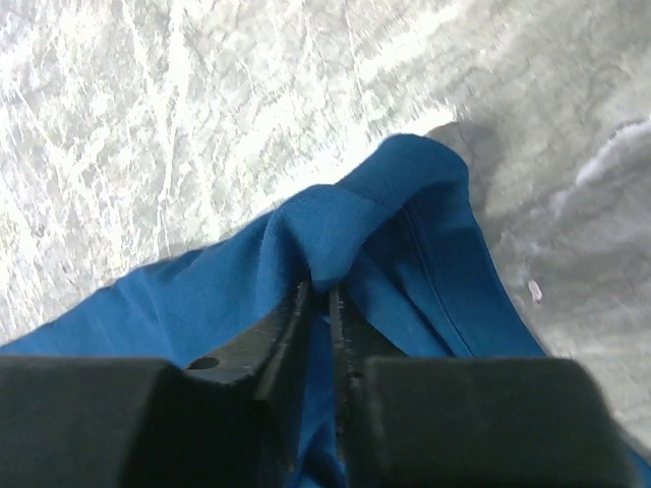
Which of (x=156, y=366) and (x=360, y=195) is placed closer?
(x=156, y=366)

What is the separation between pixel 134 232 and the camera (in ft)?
0.842

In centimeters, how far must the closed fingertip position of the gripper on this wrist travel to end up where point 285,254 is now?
1.9

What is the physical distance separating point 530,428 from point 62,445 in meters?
0.035

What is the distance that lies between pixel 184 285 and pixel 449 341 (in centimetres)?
13.6

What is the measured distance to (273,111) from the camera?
0.561 feet

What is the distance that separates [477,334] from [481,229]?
4.0cm

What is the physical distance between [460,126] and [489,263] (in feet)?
0.158

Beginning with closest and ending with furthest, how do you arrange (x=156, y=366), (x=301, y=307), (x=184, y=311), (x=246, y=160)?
(x=156, y=366)
(x=301, y=307)
(x=246, y=160)
(x=184, y=311)

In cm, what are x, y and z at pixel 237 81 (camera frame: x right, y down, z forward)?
(-4.3, -7.1, 17.6)

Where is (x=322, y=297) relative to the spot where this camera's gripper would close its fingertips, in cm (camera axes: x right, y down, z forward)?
(0.1, 0.3, 0.3)

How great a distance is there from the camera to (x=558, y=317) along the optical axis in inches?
5.32

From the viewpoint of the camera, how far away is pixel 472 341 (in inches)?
5.92

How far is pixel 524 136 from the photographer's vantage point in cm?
12.4

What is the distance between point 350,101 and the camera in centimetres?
15.1

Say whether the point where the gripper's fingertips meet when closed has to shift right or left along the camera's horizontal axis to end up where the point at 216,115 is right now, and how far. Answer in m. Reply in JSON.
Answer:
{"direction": "left", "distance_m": 0.050}

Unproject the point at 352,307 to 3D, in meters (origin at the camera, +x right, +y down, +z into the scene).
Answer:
(0.005, 0.019, 0.117)

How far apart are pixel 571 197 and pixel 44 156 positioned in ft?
1.098

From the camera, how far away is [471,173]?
13.6 centimetres

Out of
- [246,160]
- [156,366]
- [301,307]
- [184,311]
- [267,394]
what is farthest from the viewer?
[184,311]

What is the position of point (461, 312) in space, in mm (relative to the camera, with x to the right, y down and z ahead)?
(48, 26, 149)

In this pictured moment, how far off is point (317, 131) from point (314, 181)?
0.068 ft

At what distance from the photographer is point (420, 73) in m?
0.135

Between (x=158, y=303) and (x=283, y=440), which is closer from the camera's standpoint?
(x=283, y=440)

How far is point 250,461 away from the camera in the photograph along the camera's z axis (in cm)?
6.4

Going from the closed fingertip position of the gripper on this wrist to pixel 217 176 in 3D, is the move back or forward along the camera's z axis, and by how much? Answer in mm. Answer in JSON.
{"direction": "forward", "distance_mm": 52}

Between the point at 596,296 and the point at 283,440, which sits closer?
the point at 283,440
